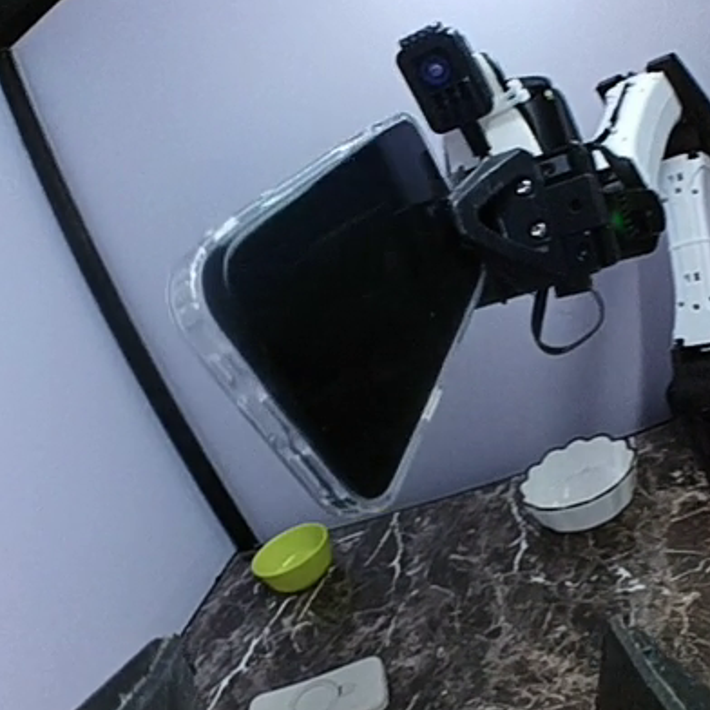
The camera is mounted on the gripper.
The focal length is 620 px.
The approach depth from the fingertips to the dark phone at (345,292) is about 87 millimeters.
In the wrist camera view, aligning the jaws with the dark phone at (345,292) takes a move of 13 millimeters left and 34 millimeters up.
